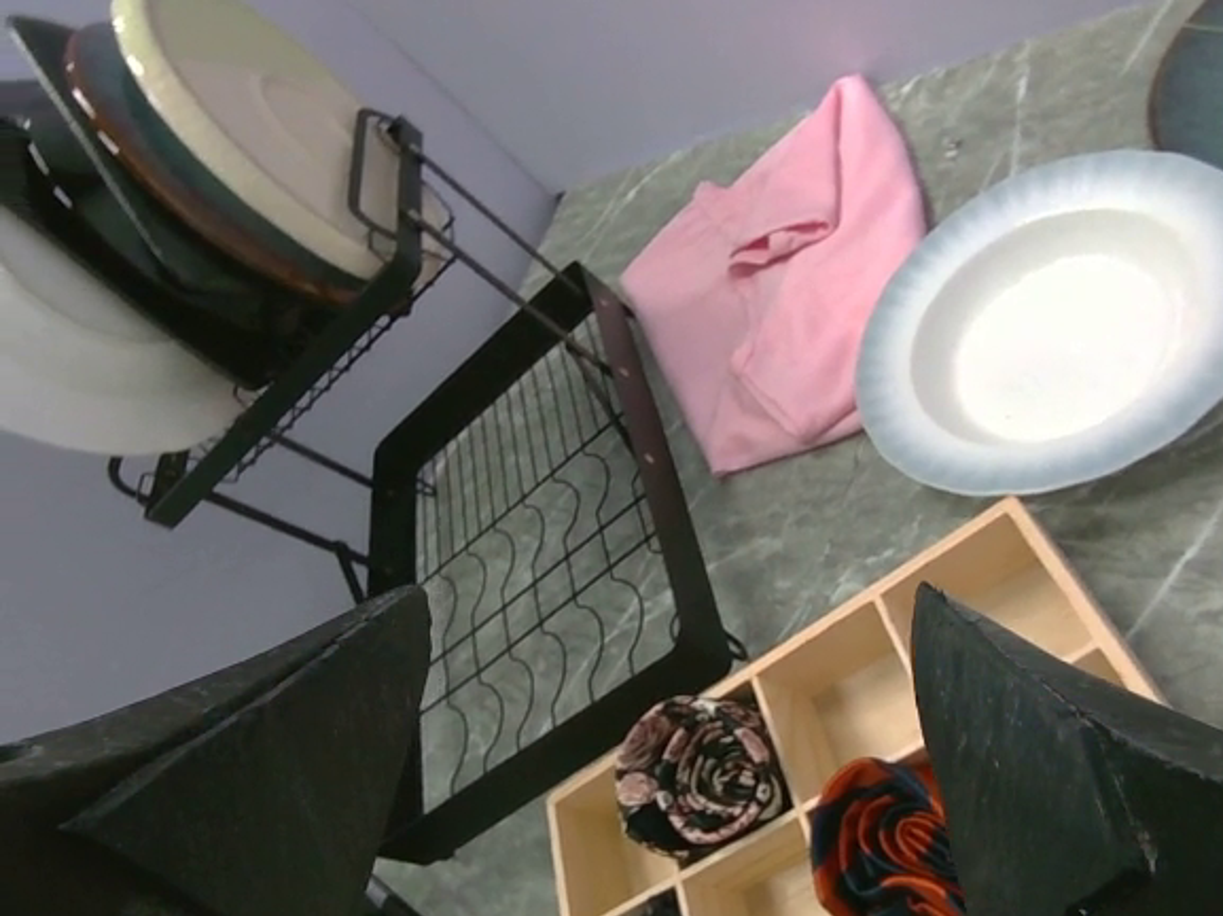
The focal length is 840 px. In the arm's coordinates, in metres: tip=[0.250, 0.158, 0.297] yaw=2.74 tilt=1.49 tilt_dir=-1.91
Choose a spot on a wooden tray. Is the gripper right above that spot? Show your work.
Wooden tray: at (831, 690)
Going straight down, the gripper lands at: (1131, 861)
Error right in the picture ≈ -0.124 m
Error up in the picture ≈ 0.100 m
Picture right, in the arm's axes = (cos(yaw), sin(yaw)) = (cos(2.74), sin(2.74)) = (-0.920, 0.391)
Picture up, in the arm's axes = (-sin(yaw), cos(yaw)) = (-0.391, -0.920)
Move = error right × picture right + error up × picture up = -0.124 × (-0.920, 0.391) + 0.100 × (-0.391, -0.920) = (0.075, -0.140) m
New position = tip + move = (0.250, 0.158) + (0.075, -0.140) = (0.325, 0.018) m
Length of the move = √(0.075² + (-0.140)²) = 0.159 m
Lined up (within 0.02 m)? 0.159 ≥ 0.02, so no
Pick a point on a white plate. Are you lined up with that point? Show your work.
White plate: at (1094, 302)
Going straight down, the gripper lands at: (1131, 861)
Error right in the picture ≈ 0.059 m (measured parallel to the ground, though from here the point appears left of the landing spot)
Error up in the picture ≈ 0.267 m
Picture right, in the arm's axes = (cos(yaw), sin(yaw)) = (cos(2.74), sin(2.74)) = (-0.920, 0.391)
Picture up, in the arm's axes = (-sin(yaw), cos(yaw)) = (-0.391, -0.920)
Move = error right × picture right + error up × picture up = 0.059 × (-0.920, 0.391) + 0.267 × (-0.391, -0.920) = (-0.159, -0.223) m
New position = tip + move = (0.250, 0.158) + (-0.159, -0.223) = (0.091, -0.065) m
Length of the move = √((-0.159)² + (-0.223)²) = 0.274 m
Lined up (within 0.02 m)? 0.274 ≥ 0.02, so no
